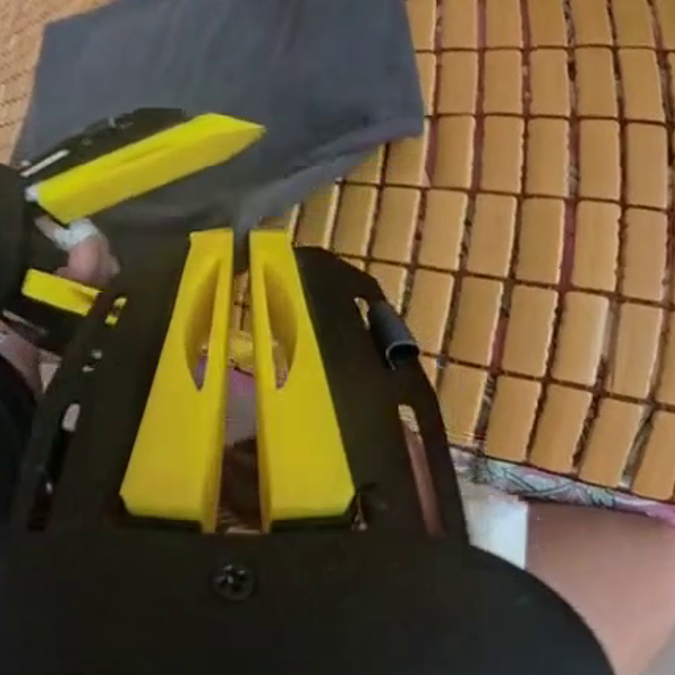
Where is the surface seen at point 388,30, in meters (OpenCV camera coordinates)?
(0.037, -0.167, 0.212)

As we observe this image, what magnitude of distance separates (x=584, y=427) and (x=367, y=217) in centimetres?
14.3

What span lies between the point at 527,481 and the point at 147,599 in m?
0.200

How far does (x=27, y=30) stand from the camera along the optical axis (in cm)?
45.1

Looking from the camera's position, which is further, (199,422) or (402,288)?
(402,288)

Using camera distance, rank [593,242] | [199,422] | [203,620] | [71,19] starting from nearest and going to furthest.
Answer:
1. [203,620]
2. [199,422]
3. [593,242]
4. [71,19]

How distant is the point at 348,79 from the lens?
0.224 meters

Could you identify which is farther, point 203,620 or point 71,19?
point 71,19

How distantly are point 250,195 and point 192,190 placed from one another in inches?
1.95

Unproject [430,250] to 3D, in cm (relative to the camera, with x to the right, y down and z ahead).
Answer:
(4.6, -4.0, 21.2)

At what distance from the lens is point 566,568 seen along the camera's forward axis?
0.192 meters

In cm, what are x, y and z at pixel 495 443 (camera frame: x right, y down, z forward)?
(7.2, 4.9, 20.0)

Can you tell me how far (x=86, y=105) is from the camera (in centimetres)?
34.1

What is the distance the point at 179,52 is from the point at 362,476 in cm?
35.0

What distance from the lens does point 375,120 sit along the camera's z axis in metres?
0.218

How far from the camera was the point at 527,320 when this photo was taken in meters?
0.194

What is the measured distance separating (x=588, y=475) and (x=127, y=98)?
412 mm

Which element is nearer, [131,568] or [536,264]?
[131,568]

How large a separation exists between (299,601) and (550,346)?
0.171m

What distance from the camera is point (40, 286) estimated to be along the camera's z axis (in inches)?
5.84

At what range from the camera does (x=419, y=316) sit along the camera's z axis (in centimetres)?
21.4

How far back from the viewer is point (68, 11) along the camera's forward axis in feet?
1.295

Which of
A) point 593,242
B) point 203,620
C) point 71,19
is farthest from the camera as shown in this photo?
point 71,19
